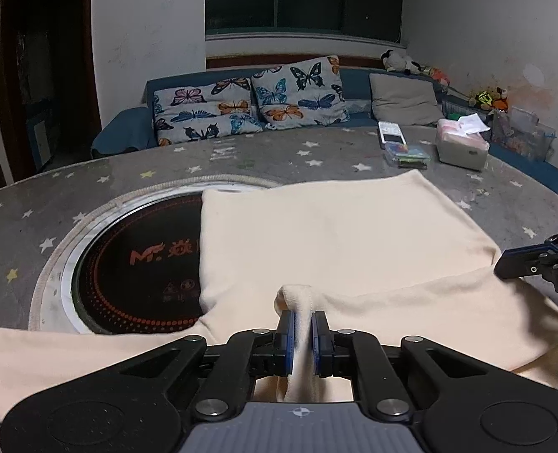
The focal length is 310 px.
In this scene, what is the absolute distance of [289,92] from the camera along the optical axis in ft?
6.053

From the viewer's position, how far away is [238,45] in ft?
7.133

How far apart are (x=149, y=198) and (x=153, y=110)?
1.583 m

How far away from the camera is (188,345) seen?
0.293 ft

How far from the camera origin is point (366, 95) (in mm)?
2089

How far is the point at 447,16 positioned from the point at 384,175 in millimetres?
2788

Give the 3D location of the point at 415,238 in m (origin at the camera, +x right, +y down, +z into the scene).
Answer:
(0.129, 0.011, 0.274)

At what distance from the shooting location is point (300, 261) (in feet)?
0.845

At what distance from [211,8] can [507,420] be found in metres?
2.937

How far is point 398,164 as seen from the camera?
0.437 metres

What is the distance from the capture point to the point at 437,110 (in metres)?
2.074

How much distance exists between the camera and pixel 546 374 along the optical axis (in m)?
0.129

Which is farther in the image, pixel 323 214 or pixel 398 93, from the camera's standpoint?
pixel 398 93

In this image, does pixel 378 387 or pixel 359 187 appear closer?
pixel 378 387

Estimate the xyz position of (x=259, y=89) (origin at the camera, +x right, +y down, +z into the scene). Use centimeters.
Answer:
(-13.0, -86.4, 181.9)

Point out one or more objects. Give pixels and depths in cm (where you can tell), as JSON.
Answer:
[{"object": "grey star-patterned table", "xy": [259, 158], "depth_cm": 46.7}, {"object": "small clear box", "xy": [412, 156]}, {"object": "cream garment", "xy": [343, 241], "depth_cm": 27.8}, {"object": "tissue box", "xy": [461, 148], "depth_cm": 43.9}, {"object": "round black induction hob", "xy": [142, 266], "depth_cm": 26.4}, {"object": "phone", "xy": [392, 133], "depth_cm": 55.5}]

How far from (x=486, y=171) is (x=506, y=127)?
1.707 metres
